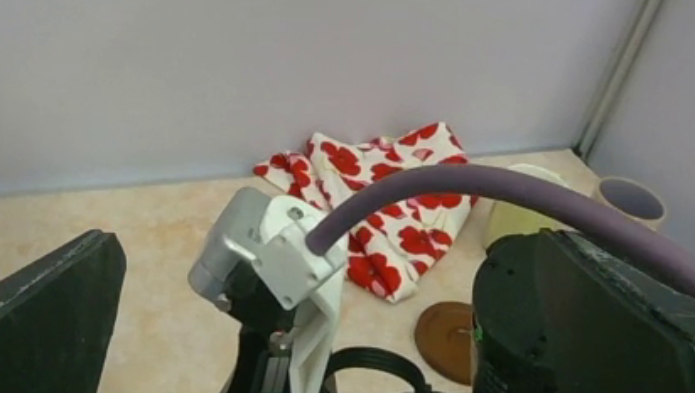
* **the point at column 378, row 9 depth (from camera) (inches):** 36.0
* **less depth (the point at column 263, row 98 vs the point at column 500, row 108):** point at column 263, row 98
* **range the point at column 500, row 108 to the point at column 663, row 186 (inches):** 10.9
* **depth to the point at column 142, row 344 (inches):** 28.1
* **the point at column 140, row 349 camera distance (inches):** 28.0
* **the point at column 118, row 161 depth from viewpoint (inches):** 35.4
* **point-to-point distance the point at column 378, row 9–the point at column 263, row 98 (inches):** 7.3
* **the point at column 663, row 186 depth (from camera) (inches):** 44.3
